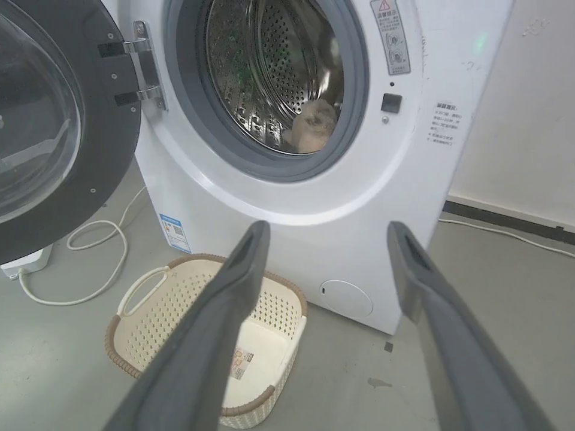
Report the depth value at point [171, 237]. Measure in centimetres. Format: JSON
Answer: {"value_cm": 77.9}
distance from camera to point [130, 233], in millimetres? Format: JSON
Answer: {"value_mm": 912}
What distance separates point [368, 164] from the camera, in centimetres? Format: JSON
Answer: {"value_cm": 41.2}
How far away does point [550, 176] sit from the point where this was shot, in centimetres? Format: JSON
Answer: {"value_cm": 71.9}
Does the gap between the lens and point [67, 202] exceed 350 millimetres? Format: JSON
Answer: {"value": true}
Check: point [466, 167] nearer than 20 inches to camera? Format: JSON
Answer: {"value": false}
